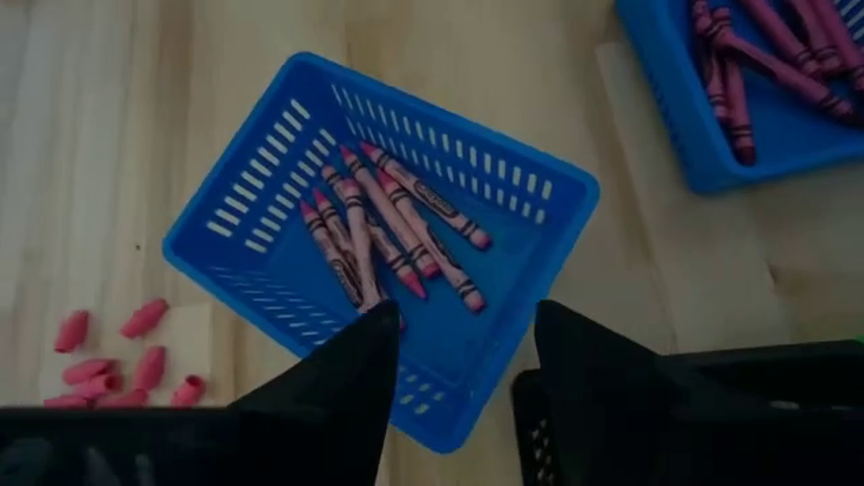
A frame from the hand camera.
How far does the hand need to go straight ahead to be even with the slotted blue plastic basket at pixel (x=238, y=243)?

~109 mm

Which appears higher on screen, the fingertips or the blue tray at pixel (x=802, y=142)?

the blue tray at pixel (x=802, y=142)

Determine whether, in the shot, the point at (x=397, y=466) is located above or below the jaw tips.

below

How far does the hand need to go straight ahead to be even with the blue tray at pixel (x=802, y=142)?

~110 mm

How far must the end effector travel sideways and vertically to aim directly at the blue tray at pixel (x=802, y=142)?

right 160 mm; up 32 mm

